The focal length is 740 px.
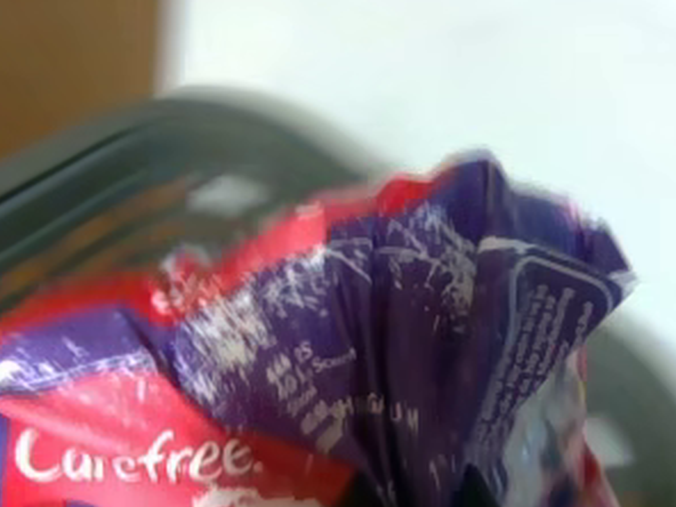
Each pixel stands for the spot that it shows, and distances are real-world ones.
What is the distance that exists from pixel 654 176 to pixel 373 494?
0.408m

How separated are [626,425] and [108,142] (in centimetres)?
26.1

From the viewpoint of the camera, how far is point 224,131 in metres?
0.389

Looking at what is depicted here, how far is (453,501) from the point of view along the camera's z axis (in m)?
0.082

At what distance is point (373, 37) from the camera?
1.681 ft

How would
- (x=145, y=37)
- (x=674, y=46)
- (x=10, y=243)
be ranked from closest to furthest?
1. (x=10, y=243)
2. (x=674, y=46)
3. (x=145, y=37)

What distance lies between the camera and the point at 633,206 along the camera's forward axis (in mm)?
454

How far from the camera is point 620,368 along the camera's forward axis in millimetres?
312

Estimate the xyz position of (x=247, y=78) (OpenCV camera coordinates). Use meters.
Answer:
(-0.070, -0.139, 0.596)

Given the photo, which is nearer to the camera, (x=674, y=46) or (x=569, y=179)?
(x=674, y=46)

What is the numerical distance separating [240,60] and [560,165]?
0.880ft

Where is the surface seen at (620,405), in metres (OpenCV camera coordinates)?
(0.121, 0.065, 0.307)

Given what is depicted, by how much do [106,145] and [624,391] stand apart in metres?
0.255

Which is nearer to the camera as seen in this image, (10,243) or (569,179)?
(10,243)

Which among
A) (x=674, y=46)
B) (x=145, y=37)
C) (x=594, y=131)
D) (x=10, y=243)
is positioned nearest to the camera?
(x=10, y=243)

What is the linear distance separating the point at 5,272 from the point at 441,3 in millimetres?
302

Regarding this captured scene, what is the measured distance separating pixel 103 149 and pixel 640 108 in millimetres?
298

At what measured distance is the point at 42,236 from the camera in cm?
33.6

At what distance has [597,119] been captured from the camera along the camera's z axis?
443 millimetres

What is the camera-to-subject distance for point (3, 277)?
32.7 cm

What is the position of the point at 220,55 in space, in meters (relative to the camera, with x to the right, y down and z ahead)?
(-0.092, -0.157, 0.601)

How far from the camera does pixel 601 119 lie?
0.441m

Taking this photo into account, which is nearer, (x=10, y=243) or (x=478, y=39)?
(x=10, y=243)
